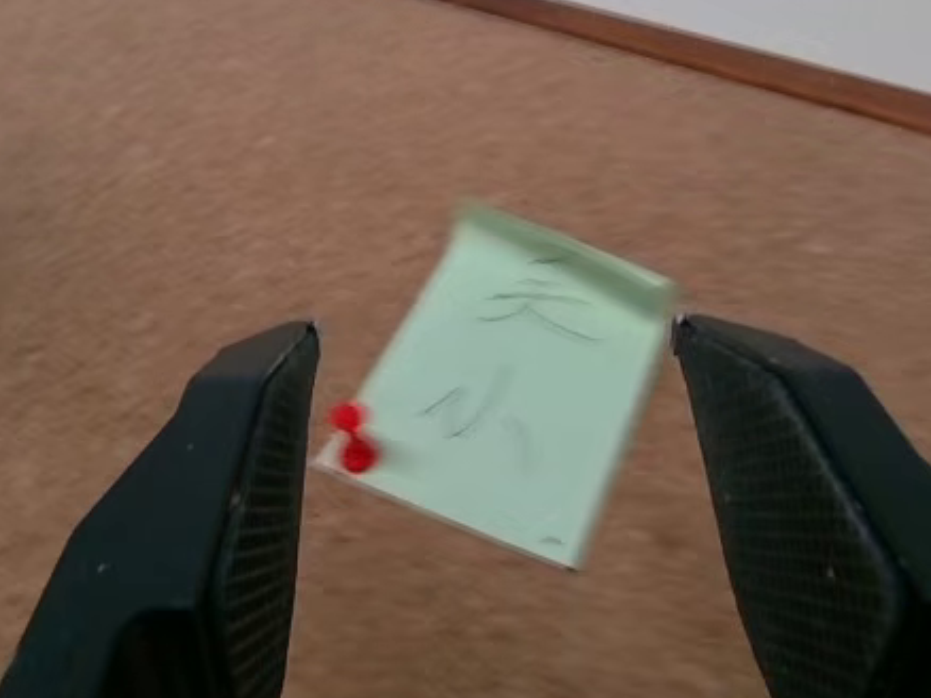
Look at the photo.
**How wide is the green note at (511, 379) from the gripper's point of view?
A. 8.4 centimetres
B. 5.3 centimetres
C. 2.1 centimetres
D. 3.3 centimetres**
B

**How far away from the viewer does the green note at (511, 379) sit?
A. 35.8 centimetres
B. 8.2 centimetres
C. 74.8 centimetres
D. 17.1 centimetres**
D

